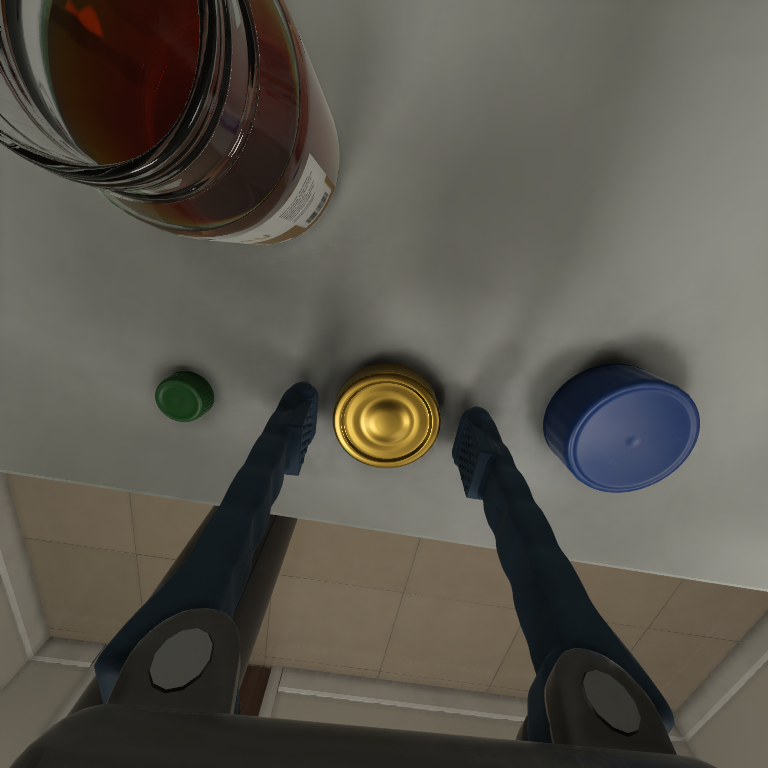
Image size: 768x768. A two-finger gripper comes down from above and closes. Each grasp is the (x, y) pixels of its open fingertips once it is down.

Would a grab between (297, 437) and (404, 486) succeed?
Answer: No

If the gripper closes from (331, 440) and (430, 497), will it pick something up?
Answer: No

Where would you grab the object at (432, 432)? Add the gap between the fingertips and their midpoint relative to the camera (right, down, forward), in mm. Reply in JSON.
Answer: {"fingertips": [[316, 412], [458, 413]], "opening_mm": 79, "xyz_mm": [2, 16, 183]}

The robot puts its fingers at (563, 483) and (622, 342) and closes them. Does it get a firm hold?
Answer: Yes

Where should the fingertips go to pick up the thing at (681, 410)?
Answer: [[549, 474], [672, 360]]

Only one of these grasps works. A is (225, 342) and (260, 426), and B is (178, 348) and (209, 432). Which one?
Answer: B

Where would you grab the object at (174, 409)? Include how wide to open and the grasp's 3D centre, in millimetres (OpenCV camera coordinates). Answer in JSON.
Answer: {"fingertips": [[155, 358], [220, 427]], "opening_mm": 49, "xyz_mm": [-107, 6, 181]}

